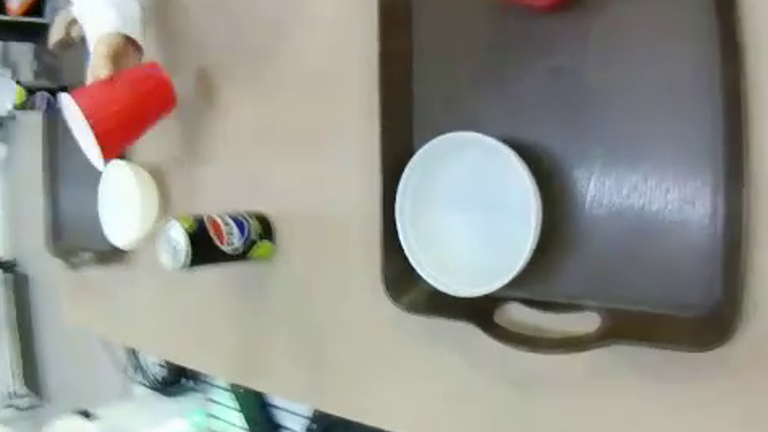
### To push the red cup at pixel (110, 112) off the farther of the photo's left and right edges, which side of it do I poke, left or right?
Left

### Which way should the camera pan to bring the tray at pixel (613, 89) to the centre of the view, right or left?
Right

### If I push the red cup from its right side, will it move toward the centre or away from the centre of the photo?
Away from the centre

